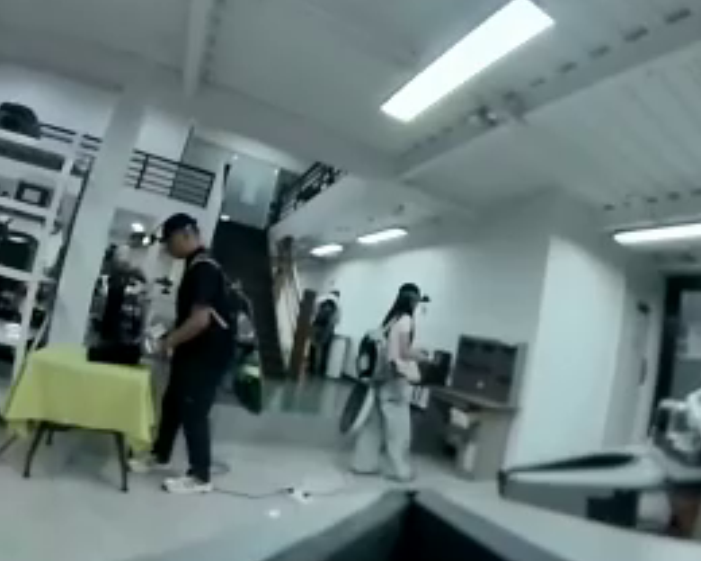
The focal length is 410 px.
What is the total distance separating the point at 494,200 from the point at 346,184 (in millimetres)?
1829

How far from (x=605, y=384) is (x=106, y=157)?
18.284ft

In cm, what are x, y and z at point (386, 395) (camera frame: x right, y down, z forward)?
(28.6, 92.5, 317.7)

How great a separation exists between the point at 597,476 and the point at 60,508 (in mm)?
2377

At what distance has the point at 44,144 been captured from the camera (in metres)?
2.432

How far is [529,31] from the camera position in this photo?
154.5 cm

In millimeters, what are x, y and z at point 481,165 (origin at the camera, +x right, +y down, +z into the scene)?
(1284, -1152, 3831)

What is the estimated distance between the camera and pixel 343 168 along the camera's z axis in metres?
3.995

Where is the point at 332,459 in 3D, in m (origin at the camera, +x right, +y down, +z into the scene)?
(-0.177, 1.625, 3.493)

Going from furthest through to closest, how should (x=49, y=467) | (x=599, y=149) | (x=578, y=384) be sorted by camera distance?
(x=578, y=384) → (x=599, y=149) → (x=49, y=467)

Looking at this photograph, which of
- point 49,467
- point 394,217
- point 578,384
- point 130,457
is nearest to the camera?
point 49,467

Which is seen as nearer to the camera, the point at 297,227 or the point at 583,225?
the point at 583,225

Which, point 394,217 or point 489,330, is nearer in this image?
point 489,330

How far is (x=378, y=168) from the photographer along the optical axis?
13.420 ft

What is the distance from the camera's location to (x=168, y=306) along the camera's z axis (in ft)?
18.717

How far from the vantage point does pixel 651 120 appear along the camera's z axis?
93.96 inches

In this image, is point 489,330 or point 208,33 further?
point 489,330

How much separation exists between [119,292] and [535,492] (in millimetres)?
6318

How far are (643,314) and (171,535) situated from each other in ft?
18.131

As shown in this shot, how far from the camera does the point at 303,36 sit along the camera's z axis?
258.9cm

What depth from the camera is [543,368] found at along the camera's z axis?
3713 millimetres

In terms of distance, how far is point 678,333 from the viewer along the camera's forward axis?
4427 millimetres

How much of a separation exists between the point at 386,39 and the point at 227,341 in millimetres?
2174
